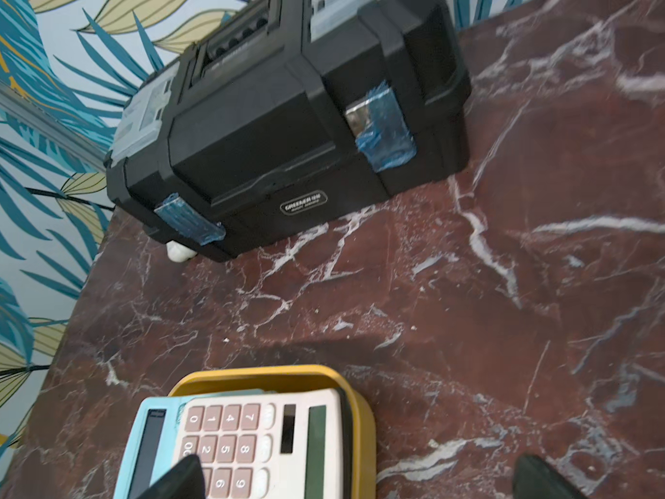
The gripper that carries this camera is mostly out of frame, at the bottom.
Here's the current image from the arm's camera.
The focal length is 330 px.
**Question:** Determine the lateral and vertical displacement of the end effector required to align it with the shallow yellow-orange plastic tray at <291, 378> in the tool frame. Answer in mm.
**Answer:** left by 64 mm / down by 126 mm

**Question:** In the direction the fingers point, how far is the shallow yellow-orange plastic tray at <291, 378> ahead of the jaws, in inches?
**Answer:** 7.1 in

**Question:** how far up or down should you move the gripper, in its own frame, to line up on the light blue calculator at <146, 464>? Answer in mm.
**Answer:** down by 191 mm

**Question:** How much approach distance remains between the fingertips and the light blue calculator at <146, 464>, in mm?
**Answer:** 141 mm

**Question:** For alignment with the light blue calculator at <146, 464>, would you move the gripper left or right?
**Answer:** left

